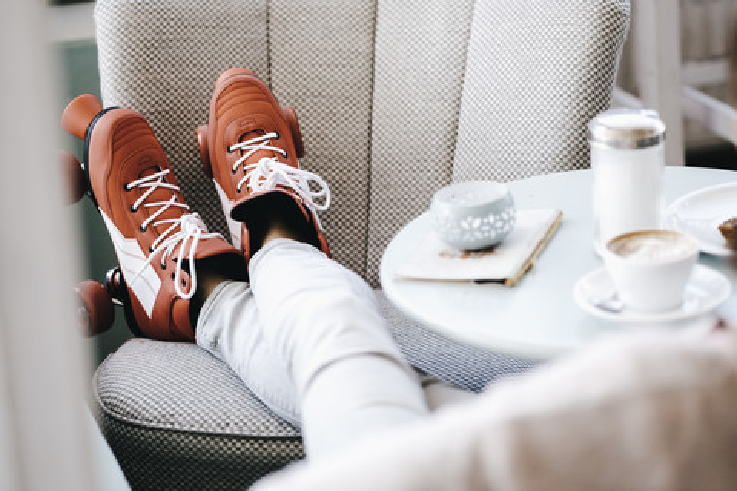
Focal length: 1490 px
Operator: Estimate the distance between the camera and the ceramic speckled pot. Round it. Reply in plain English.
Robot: 148 cm.
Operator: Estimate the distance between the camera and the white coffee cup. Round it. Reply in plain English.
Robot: 130 cm.
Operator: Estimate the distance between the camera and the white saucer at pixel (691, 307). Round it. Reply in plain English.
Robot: 134 cm.
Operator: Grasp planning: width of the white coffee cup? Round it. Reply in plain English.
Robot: I'd say 8 cm.
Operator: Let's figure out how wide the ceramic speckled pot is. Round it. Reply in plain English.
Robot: Something like 8 cm.
